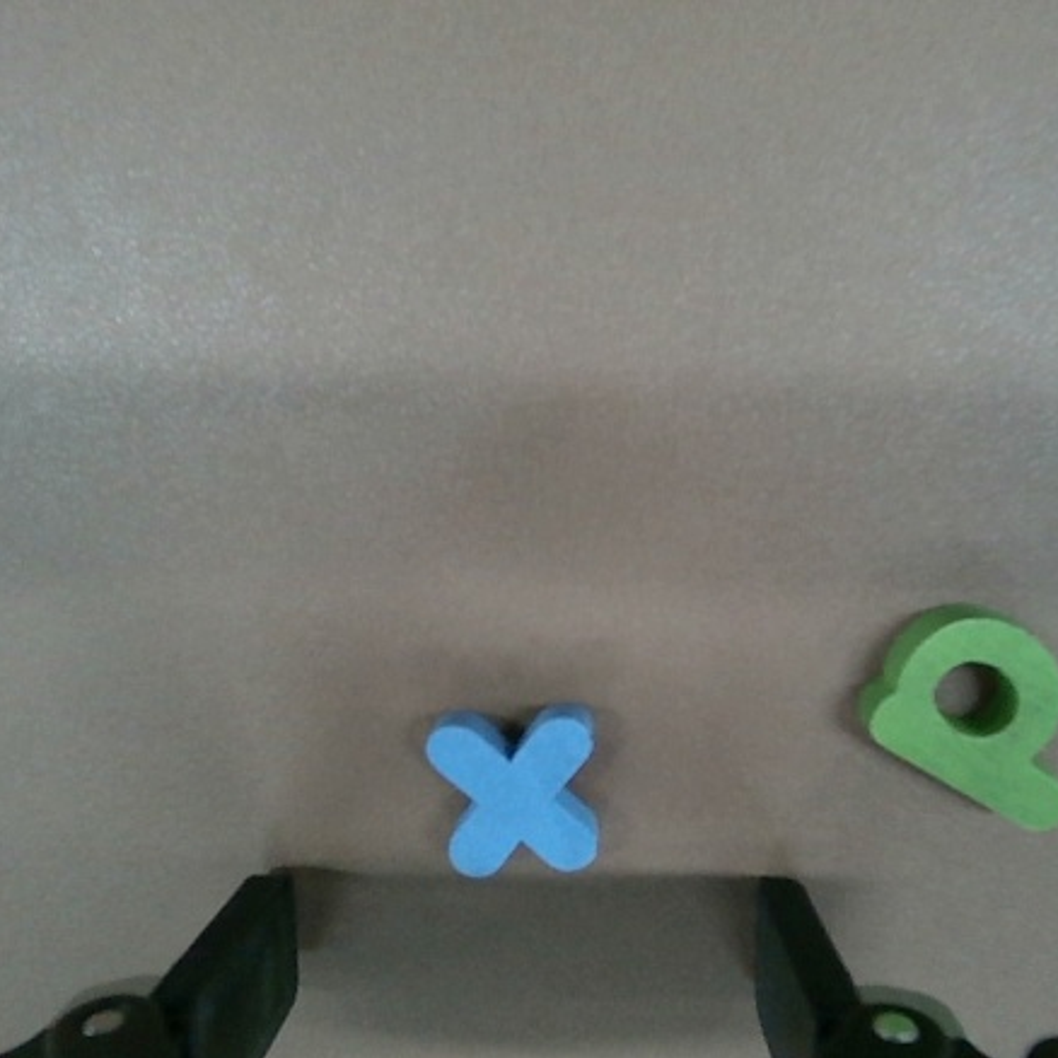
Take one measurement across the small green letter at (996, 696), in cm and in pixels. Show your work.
True size ≈ 2.4 cm
Endpoints: (948, 782), (1032, 636)
Size in pixels = √((1032 - 948)² + (782 - 636)²) = 168 px
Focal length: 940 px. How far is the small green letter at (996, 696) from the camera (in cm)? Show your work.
Distance from the camera = focal length × true size / size in pixels = 940 × 2.4 / 168 = 13.4 cm
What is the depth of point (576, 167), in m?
0.125
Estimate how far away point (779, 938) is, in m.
0.134
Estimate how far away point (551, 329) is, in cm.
13.0
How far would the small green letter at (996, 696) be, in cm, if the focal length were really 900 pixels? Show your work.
Distance from the camera = focal length × true size / size in pixels = 900 × 2.4 / 168 = 12.9 cm
